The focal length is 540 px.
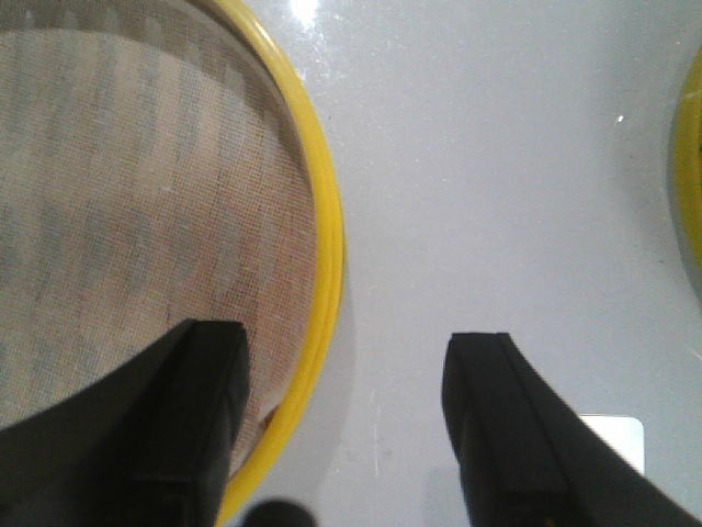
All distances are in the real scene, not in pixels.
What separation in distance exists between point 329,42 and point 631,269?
0.163 metres

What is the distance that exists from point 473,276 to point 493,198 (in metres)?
0.035

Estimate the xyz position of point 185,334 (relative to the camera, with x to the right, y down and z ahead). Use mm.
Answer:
(-33, 19, 106)

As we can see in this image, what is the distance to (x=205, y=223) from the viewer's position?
0.673ft

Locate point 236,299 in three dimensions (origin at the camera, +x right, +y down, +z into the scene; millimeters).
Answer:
(-44, 23, 205)

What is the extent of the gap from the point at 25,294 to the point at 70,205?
3.8 centimetres

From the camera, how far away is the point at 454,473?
0.222 m

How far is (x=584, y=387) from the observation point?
0.226m

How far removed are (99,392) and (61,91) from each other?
167 millimetres

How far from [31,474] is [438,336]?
181 millimetres

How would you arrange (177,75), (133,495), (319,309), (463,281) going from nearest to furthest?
(133,495) → (319,309) → (177,75) → (463,281)

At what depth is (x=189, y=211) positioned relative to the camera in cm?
20.5

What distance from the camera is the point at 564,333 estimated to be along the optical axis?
228 millimetres

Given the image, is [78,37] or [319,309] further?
[78,37]

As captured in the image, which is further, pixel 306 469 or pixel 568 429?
pixel 306 469

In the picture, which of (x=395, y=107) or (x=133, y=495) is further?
(x=395, y=107)

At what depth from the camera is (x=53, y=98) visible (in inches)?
8.22

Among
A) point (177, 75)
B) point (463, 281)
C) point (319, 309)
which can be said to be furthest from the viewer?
point (463, 281)

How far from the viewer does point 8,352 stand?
20.6 cm

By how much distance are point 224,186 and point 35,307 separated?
0.086 metres

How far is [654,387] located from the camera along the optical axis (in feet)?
0.742

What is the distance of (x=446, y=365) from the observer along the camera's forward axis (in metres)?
0.112

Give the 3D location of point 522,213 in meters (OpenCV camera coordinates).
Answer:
(0.074, -0.011, 0.233)
